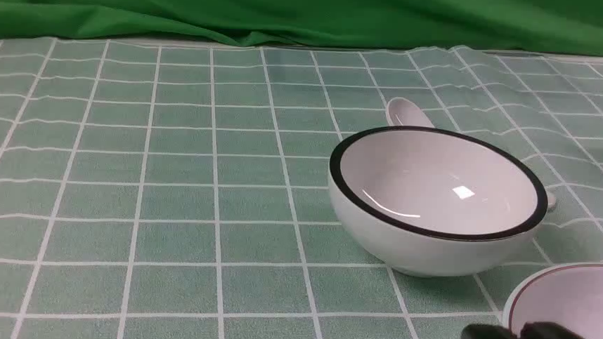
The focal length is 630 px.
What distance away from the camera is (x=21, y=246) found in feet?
1.11

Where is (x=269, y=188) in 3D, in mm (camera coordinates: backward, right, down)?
(-414, -21, 12)

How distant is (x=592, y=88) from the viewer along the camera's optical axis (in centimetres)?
60.9

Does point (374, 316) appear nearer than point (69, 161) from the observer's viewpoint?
Yes

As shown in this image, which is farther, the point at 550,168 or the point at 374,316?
the point at 550,168

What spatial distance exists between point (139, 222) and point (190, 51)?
262 millimetres

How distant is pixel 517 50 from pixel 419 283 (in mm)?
399

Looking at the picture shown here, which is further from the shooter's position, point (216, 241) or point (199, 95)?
point (199, 95)

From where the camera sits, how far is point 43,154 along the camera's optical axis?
418 millimetres

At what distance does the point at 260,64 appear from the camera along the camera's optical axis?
22.82 inches

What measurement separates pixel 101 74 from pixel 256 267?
0.877 feet

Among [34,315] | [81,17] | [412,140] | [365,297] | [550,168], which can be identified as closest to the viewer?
[34,315]

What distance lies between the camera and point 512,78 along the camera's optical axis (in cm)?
60.6

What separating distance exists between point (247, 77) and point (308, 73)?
0.187 feet

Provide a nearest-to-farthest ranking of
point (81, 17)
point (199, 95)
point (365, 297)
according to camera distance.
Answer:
point (365, 297) → point (199, 95) → point (81, 17)

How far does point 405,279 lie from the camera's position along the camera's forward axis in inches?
13.80

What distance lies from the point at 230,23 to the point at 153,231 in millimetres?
312

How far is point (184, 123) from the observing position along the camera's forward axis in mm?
474

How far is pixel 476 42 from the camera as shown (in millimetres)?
657

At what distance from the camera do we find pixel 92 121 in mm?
462

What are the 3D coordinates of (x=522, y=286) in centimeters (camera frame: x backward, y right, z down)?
(-29.4, 10.0, 5.4)

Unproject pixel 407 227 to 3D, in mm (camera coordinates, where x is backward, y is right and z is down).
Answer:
(-300, 50, 27)

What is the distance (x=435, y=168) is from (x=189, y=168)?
15.9 centimetres
